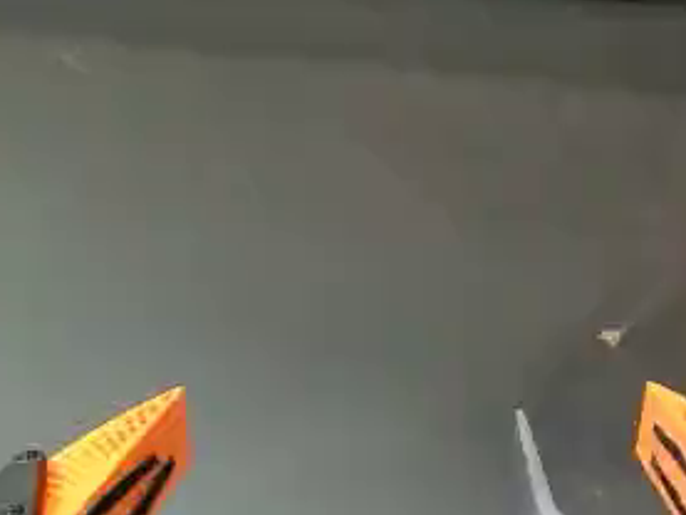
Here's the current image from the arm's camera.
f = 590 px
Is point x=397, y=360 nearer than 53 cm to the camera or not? Yes.
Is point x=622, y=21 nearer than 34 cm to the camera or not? Yes.
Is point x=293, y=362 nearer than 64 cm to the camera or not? Yes.
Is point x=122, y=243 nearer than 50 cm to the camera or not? Yes.
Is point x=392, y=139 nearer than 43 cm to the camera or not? Yes.
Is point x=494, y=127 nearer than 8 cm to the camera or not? No.
